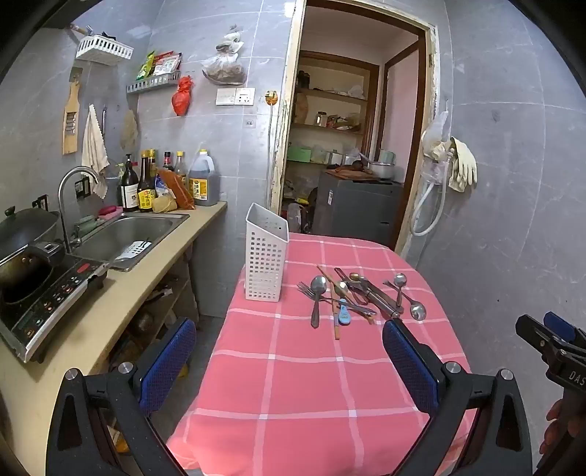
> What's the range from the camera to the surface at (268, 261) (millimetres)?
Approx. 404mm.
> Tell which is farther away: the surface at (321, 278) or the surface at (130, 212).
The surface at (130, 212).
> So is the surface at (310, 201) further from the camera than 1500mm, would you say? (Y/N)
Y.
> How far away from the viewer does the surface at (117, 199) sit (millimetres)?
Approx. 794mm.
